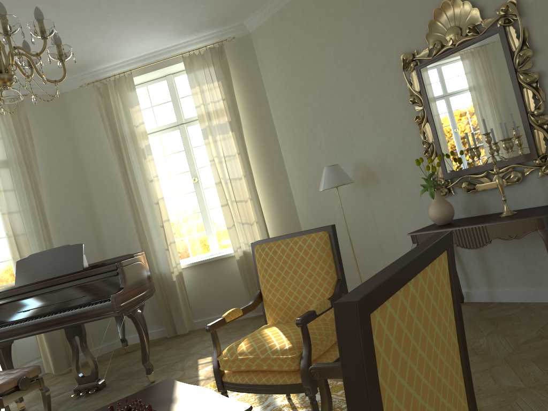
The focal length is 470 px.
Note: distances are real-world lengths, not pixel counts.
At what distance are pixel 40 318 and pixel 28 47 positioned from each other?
2.55m

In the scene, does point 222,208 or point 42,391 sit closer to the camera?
point 42,391

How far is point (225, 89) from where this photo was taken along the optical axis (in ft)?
19.3

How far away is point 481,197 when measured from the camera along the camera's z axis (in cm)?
405

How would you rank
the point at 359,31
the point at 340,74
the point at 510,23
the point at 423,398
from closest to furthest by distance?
1. the point at 423,398
2. the point at 510,23
3. the point at 359,31
4. the point at 340,74

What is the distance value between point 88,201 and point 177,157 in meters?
1.33

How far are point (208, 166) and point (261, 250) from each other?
3501 millimetres

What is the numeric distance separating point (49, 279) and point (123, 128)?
2386mm

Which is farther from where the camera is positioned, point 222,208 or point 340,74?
point 222,208

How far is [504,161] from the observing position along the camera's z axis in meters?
3.78

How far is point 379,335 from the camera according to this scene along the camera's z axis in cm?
89

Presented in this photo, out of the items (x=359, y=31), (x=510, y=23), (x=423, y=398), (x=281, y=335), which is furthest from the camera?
(x=359, y=31)

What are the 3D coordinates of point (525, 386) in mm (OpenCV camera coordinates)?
(1359, 977, 2567)

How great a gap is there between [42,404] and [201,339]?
1.73 metres

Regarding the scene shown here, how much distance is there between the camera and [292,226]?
601 cm

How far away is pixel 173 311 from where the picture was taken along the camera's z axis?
606cm

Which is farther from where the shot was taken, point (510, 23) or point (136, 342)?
point (136, 342)

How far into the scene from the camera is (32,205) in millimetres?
5799

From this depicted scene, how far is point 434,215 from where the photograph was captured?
4003 millimetres

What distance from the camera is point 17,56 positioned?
7.88ft

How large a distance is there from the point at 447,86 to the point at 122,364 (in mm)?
4449

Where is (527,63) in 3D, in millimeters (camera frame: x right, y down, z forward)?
(1888, -1052, 3528)

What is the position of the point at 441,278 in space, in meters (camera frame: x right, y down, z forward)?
(0.44, 0.19, 1.25)
